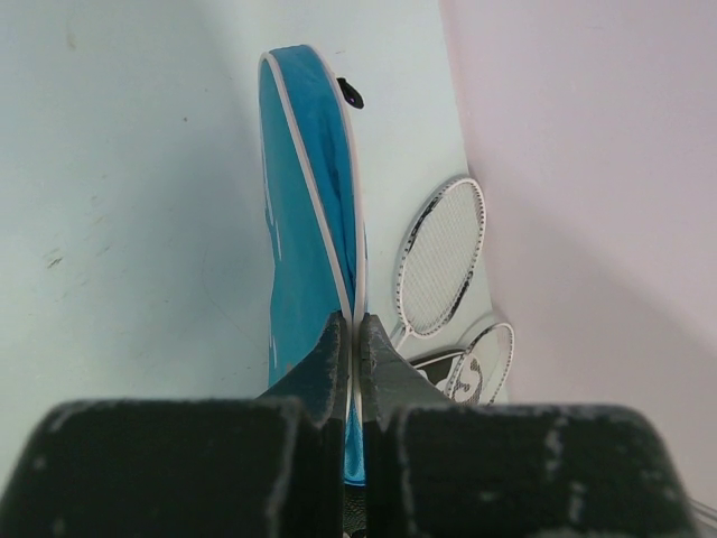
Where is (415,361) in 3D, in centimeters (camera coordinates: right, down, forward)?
(7.6, 12.9, 63.4)

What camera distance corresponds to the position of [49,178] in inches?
10.04

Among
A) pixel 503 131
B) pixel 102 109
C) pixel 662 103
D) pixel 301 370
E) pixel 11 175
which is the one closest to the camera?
pixel 301 370

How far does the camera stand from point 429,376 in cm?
66.1

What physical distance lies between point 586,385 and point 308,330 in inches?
31.72

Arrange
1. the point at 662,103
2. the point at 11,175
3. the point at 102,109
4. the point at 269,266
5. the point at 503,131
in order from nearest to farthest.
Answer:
the point at 11,175, the point at 102,109, the point at 269,266, the point at 662,103, the point at 503,131

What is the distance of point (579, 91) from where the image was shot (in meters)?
0.47

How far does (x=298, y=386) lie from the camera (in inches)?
3.39

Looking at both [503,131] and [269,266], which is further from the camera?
[503,131]

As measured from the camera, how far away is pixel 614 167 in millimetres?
505

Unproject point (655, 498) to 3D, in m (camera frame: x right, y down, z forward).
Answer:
(0.021, 0.016, 0.030)

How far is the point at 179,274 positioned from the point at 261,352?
0.386ft

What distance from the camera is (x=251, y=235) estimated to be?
14.60 inches

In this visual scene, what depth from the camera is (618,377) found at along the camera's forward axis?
74.7 cm

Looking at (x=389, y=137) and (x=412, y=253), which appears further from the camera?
(x=412, y=253)

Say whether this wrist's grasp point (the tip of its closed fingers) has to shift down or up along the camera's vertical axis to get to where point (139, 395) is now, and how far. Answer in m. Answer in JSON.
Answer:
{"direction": "down", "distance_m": 0.075}

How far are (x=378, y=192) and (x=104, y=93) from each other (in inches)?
10.96

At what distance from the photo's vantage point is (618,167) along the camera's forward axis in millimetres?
501

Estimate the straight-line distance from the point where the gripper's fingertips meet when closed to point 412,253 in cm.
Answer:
41.9

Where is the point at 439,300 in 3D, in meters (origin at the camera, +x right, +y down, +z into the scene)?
(0.114, 0.042, 0.648)

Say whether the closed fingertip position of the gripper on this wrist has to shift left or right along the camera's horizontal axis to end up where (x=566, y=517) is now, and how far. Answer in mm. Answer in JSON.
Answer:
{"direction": "right", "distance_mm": 16}

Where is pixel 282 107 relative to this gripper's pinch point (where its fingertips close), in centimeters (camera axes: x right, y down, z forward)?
(-2.9, -8.2, 2.0)

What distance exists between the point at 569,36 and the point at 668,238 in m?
0.27

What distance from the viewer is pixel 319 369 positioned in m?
0.10

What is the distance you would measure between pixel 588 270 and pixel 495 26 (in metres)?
0.36

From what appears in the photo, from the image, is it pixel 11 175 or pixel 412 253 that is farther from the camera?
pixel 412 253

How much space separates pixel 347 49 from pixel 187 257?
0.775 ft
